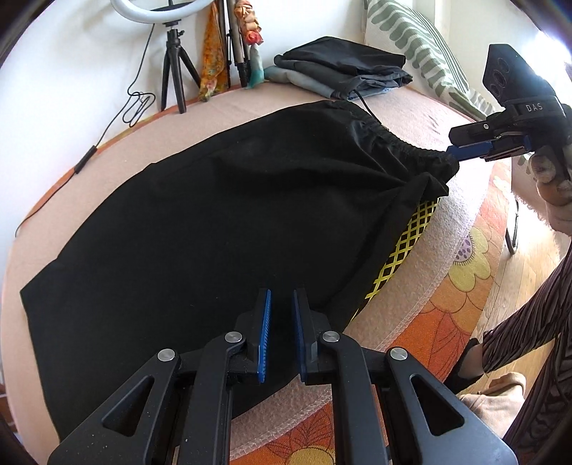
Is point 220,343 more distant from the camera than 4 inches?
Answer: Nope
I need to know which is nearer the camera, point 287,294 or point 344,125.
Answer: Point 287,294
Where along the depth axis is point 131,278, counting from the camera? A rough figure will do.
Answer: 6 inches
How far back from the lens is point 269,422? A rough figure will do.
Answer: 4 inches
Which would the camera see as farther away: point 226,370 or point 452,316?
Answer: Point 452,316
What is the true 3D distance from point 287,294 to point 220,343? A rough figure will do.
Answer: 3 inches
